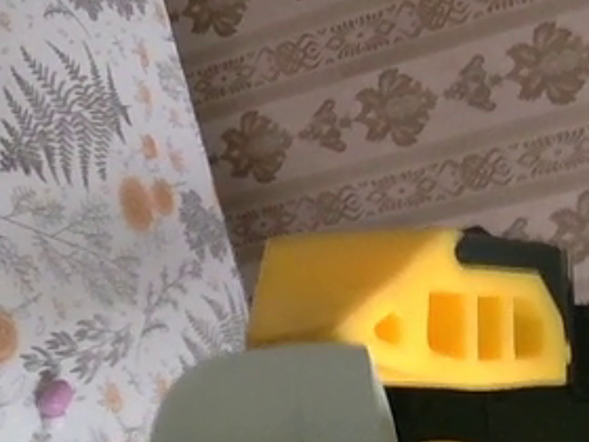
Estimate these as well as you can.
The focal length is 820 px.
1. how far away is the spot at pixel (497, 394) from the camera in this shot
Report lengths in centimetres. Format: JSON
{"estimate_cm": 17.8}
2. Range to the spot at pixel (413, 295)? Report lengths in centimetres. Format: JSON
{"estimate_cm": 12.6}
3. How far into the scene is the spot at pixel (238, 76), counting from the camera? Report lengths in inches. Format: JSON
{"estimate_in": 29.8}
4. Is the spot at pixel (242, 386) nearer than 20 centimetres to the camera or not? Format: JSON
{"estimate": true}
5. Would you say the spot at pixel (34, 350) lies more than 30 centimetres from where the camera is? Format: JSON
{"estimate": true}
